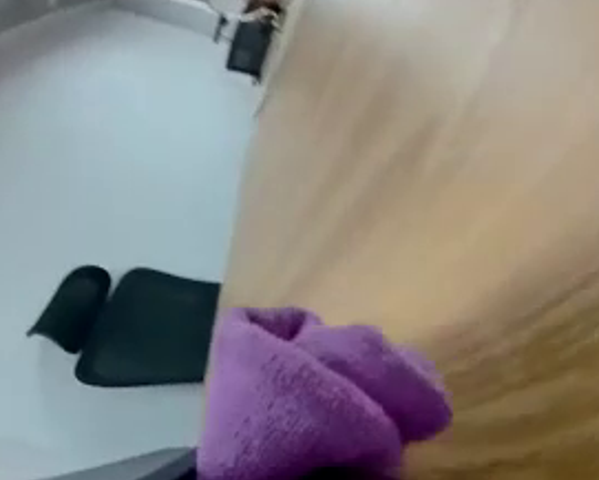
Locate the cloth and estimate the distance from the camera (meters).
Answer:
(308, 401), 0.076 meters

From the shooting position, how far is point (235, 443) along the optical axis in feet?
0.240

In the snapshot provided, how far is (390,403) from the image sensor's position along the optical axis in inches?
3.47

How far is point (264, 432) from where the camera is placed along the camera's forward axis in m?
0.073

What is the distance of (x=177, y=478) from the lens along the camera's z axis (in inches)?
2.63
